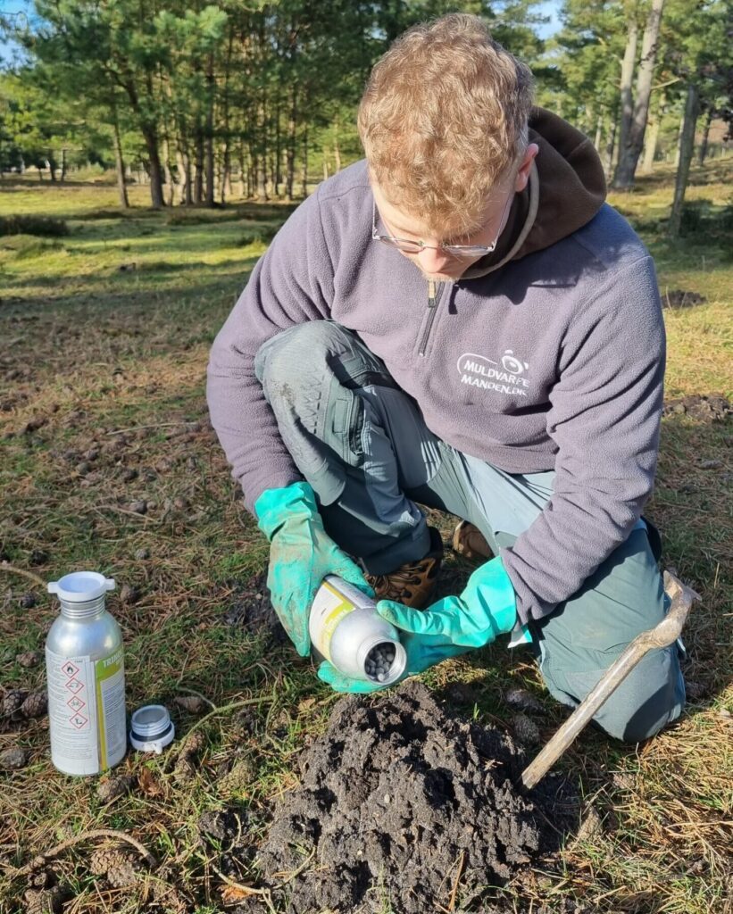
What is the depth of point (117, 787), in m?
1.73
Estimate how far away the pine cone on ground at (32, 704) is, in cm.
196.4
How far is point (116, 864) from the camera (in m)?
1.56
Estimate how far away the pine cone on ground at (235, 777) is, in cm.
177.9
